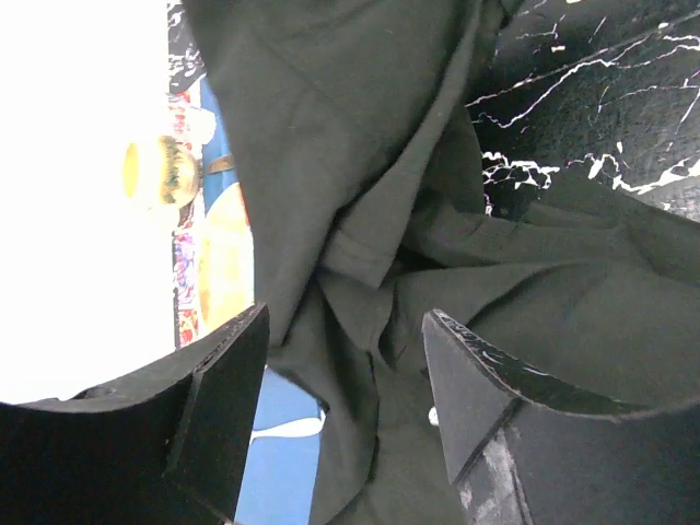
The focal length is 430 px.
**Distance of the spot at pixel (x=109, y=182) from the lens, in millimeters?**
About 647 millimeters.

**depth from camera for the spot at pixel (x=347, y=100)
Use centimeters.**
About 22.8 centimeters.

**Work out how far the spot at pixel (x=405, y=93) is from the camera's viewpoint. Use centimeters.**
About 21.9 centimeters.

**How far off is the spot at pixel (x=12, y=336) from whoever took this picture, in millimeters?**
About 542 millimeters.

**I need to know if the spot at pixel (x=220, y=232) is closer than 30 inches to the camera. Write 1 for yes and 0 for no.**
1

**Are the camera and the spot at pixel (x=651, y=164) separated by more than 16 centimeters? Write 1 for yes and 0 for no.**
1

